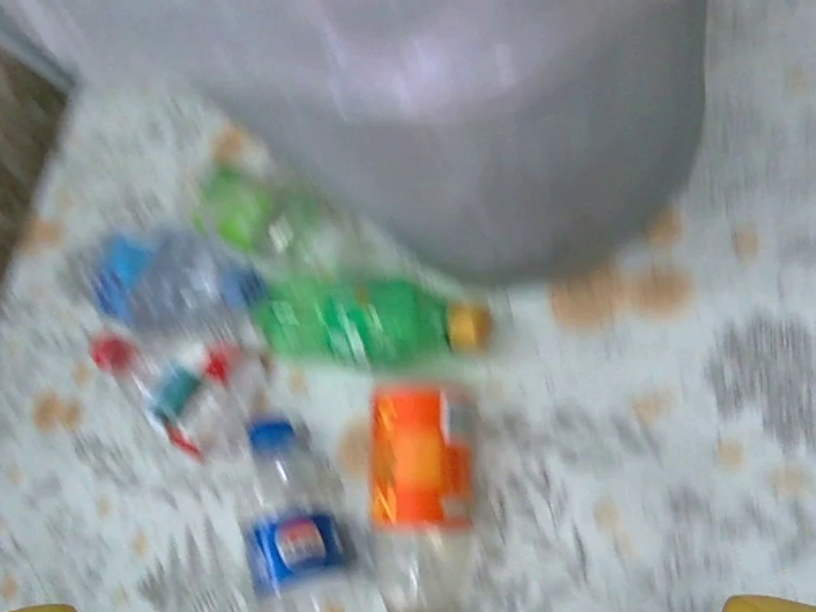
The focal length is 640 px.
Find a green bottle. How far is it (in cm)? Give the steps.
Location: (380, 323)
Edge pixels: (370, 366), (373, 278)
Size in pixels = sqrt((373 - 370)**2 + (366 - 278)**2) = 88 px
Actual size ~ 5.3 cm
Distance = focal length * actual size / size in pixels = 640 * 5.3 / 88 = 38.5 cm
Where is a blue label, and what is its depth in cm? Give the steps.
Location: (289, 547)
Edge pixels: (248, 563), (338, 536)
Size in pixels = sqrt((338 - 248)**2 + (563 - 536)**2) = 94 px
Actual size ~ 5.6 cm
Distance = focal length * actual size / size in pixels = 640 * 5.6 / 94 = 38.1 cm
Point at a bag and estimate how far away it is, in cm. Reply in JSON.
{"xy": [513, 133], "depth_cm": 24.0}
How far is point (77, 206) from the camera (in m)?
0.663
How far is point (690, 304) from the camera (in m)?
0.351
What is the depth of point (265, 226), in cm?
45.0
